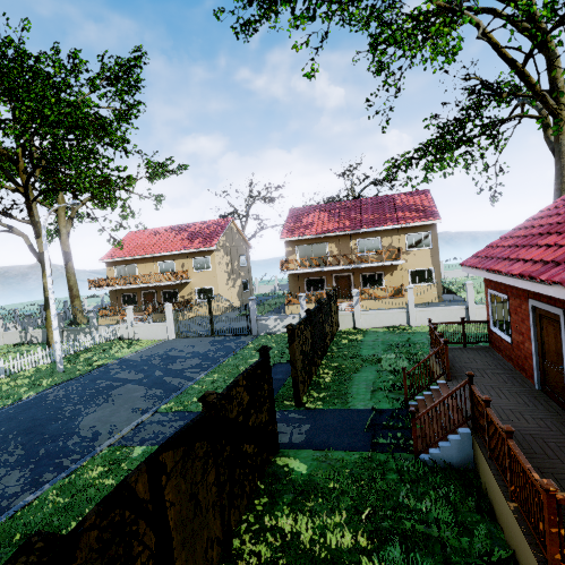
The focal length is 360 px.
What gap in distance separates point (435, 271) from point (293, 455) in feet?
83.9

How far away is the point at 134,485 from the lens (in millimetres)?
4037

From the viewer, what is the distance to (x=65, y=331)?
28153 mm

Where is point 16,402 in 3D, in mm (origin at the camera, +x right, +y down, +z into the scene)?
(-11159, 5009, 14965)

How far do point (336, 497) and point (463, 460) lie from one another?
9.06 feet

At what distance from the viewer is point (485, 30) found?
57.4ft

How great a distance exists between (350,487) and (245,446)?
224cm

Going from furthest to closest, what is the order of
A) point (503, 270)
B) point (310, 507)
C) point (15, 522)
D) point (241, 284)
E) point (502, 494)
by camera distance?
point (241, 284), point (503, 270), point (15, 522), point (310, 507), point (502, 494)

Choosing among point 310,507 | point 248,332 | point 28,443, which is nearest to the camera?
point 310,507

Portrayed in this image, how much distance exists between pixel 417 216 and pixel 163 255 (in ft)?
80.3

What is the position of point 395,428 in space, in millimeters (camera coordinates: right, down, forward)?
(2852, 3691, 9387)

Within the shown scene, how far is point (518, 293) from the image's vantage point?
995cm

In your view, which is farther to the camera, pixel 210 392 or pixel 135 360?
pixel 135 360

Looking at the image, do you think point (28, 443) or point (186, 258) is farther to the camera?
point (186, 258)

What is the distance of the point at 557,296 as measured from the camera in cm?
632

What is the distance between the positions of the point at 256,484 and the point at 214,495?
6.50ft

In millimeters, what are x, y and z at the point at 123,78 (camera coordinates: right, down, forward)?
(-11936, -15321, 26428)

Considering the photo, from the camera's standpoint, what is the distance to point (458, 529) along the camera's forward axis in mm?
6031

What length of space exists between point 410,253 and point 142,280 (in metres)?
24.6

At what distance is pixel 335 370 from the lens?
14.5 metres

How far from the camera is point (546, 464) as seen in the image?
245 inches

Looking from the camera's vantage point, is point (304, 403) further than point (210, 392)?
Yes

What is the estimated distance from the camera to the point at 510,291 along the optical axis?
10547 mm
